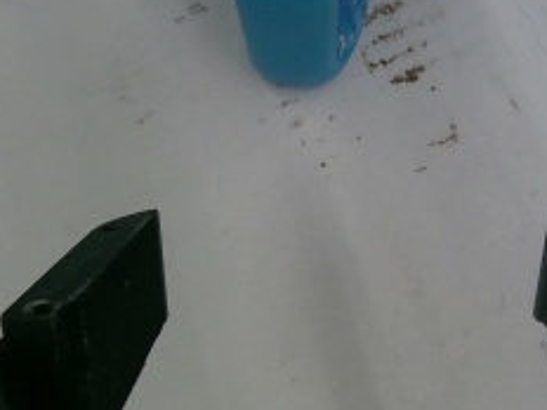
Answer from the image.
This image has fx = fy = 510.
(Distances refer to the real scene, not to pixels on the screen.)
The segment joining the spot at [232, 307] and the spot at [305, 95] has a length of 9.6 cm.
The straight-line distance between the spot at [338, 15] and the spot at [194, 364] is 14.4 cm.
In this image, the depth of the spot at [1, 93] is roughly 24.0 cm.
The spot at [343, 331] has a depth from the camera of 20.0 cm.
